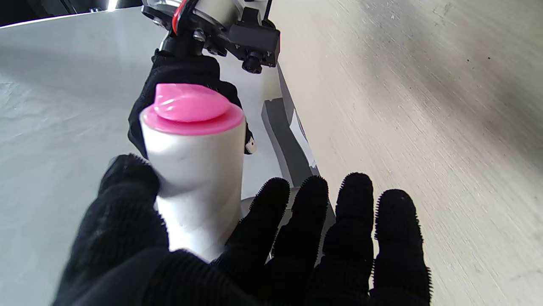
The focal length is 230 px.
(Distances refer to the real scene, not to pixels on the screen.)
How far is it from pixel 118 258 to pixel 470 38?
0.242 metres

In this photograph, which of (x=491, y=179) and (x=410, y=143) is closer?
(x=491, y=179)

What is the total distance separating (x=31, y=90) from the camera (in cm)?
71.1

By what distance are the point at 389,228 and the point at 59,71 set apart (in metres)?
1.071

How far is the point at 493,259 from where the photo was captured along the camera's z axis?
0.175 m

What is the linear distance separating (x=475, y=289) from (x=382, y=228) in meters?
0.182

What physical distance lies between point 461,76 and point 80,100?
0.912 m

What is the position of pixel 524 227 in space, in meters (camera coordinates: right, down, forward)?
(0.173, 0.046, 0.151)

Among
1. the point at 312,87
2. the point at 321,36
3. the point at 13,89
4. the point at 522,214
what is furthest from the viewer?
the point at 13,89

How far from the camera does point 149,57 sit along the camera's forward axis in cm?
83.0

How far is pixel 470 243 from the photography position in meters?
0.191

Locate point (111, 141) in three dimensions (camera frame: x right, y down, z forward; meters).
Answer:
(-0.424, -0.049, 0.636)

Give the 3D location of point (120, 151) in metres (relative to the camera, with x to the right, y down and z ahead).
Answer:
(-0.388, -0.020, 0.617)

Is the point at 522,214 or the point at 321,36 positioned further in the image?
the point at 321,36

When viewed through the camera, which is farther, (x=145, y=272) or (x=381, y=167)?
(x=381, y=167)

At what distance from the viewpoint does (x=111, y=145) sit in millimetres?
628

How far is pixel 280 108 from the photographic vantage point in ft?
2.655

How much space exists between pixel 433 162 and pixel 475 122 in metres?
0.054

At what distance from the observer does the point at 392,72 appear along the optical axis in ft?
0.822

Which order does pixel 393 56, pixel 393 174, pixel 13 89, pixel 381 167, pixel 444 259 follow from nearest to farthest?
pixel 444 259, pixel 393 56, pixel 393 174, pixel 381 167, pixel 13 89

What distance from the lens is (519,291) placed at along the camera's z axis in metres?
0.159

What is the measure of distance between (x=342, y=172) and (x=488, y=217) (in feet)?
0.801

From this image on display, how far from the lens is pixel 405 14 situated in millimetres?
220
